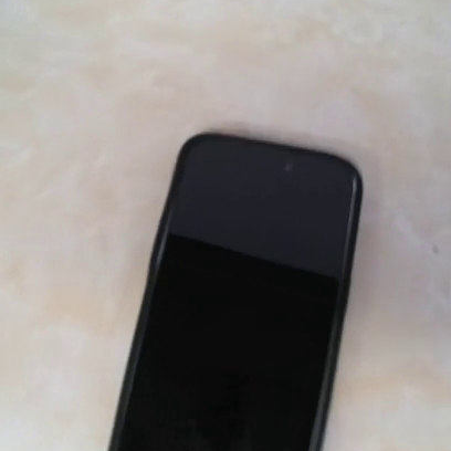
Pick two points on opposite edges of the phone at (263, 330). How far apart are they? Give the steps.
True span ~ 7.5 cm
Edge pixels: (142, 306), (338, 346)
Apparent span = sqrt((338 - 142)**2 + (346 - 306)**2) = 200 px
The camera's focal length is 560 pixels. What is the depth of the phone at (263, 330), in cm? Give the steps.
Depth = focal length * true span / apparent span = 560 * 7.5 / 200 = 21.0 cm
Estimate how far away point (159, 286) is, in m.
0.21
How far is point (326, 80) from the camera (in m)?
0.25
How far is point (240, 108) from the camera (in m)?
0.24
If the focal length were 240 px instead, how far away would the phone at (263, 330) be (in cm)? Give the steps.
Depth = focal length * true span / apparent span = 240 * 7.5 / 200 = 9.0 cm
